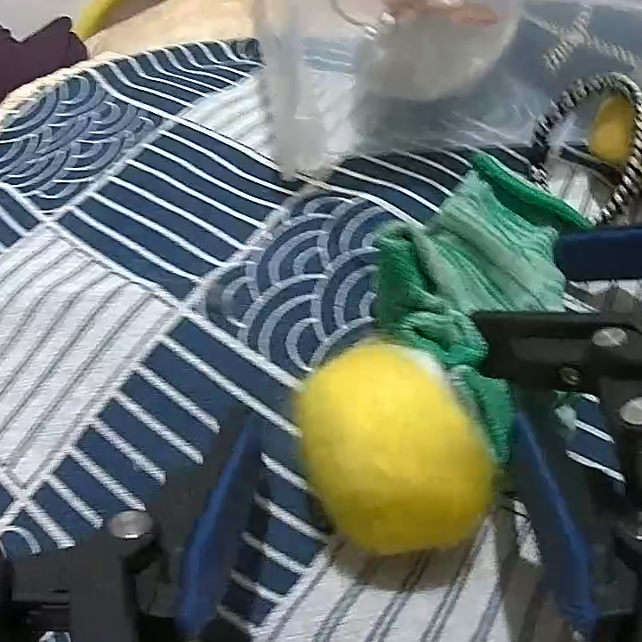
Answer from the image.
Find the true width of the yellow felt ball.

approximately 3.6 cm

Taking depth into account, what's the distance between the green knit sock @ (469, 268) and the yellow felt ball @ (393, 452)?

approximately 6.6 cm

Estimate the distance from the camera to the blue patterned tablecloth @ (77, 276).

approximately 16.0 cm

What's the depth to the yellow felt ball?

approximately 9.9 cm

